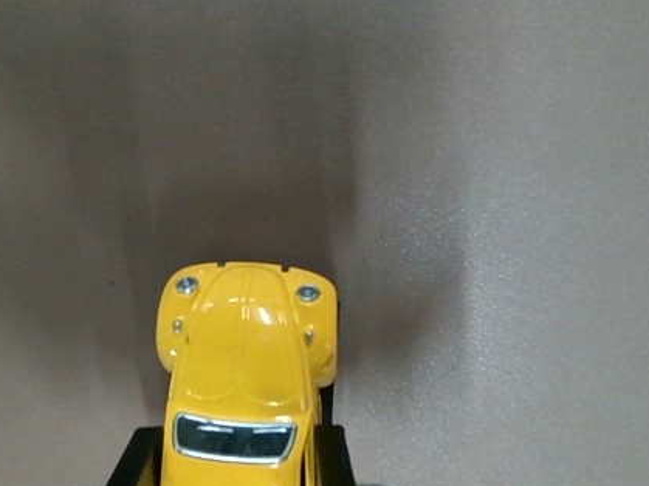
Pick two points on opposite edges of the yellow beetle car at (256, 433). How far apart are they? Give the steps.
Actual size ~ 3.3 cm
Opposite edges: (164, 433), (312, 433)
Size in the image = 312 - 164 = 148 px
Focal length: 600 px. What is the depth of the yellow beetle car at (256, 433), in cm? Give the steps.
Depth = focal length * actual size / size in the image = 600 * 3.3 / 148 = 13.4 cm
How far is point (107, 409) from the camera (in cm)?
18.2
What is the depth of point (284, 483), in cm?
12.7
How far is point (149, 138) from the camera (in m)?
0.167
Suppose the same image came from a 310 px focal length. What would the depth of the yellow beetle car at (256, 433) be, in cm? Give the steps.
Depth = focal length * actual size / size in the image = 310 * 3.3 / 148 = 6.9 cm
